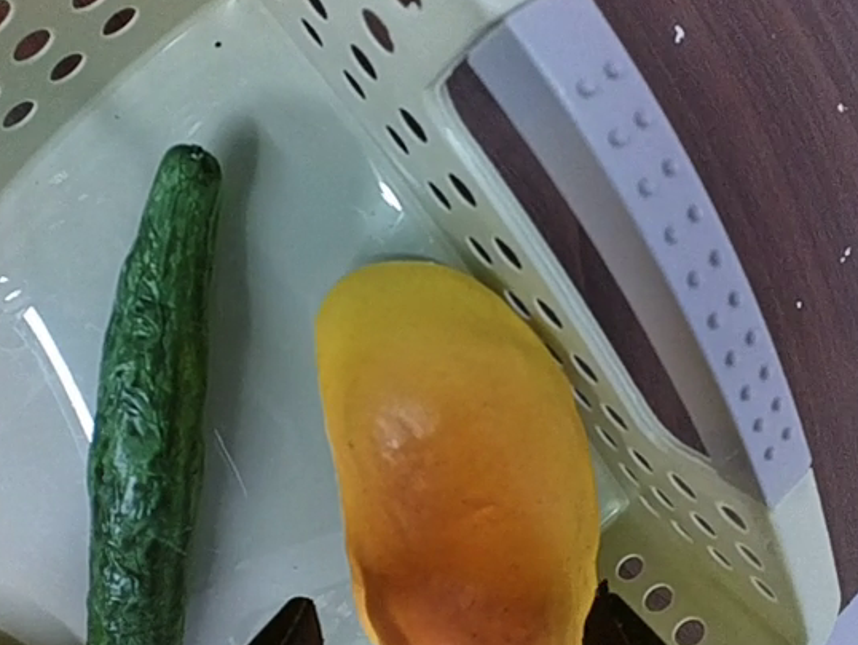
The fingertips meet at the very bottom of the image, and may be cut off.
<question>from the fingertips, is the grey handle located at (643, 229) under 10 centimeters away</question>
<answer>yep</answer>
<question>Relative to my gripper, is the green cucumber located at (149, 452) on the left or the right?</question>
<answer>left</answer>
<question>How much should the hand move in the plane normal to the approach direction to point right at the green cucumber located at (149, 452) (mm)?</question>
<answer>64 millimeters to the left; 24 millimeters up</answer>
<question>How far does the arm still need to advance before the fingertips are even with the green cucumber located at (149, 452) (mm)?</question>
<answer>20 millimeters</answer>
